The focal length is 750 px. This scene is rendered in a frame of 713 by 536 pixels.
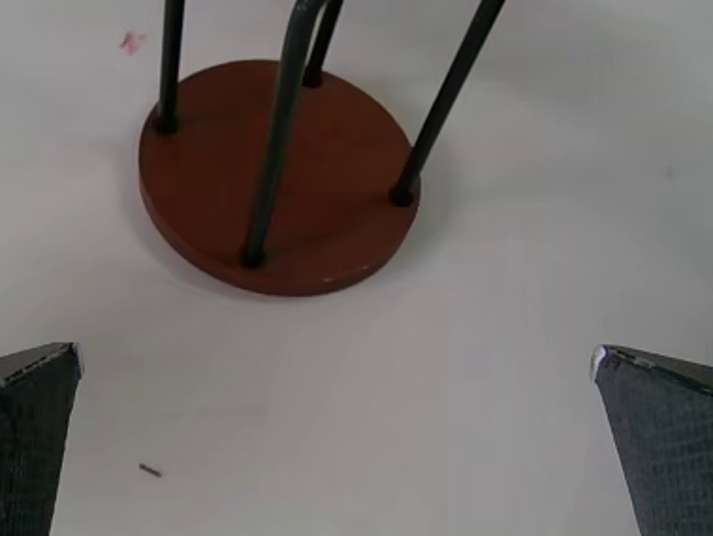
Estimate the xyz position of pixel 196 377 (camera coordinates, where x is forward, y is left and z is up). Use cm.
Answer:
(22.4, 4.9, -3.4)

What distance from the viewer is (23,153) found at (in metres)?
0.249

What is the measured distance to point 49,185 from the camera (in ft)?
0.806

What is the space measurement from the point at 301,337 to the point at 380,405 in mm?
33

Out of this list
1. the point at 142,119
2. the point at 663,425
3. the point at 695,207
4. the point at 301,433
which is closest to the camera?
the point at 663,425

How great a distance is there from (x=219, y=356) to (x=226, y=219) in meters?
0.046

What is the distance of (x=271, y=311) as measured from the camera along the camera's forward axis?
0.243m

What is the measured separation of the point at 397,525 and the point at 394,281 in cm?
8.4

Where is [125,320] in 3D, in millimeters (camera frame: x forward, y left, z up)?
(227, 73, -17)

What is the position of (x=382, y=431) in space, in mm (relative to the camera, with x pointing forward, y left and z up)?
(232, -8, -51)

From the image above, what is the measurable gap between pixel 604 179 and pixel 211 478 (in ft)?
0.663

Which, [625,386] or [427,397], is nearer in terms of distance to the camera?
[625,386]

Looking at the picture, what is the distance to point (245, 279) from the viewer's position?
23.7 centimetres

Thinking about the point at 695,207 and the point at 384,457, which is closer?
the point at 384,457

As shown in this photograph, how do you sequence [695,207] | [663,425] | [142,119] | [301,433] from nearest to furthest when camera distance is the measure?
1. [663,425]
2. [301,433]
3. [142,119]
4. [695,207]

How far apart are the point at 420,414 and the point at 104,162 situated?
0.455 feet

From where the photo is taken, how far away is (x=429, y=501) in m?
0.224

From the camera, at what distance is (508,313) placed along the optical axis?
26.8 centimetres

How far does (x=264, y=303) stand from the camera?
0.799 feet

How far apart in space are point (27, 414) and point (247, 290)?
0.167 meters

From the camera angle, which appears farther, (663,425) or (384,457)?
(384,457)

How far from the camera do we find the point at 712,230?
31.8cm

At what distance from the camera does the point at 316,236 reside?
0.251 metres
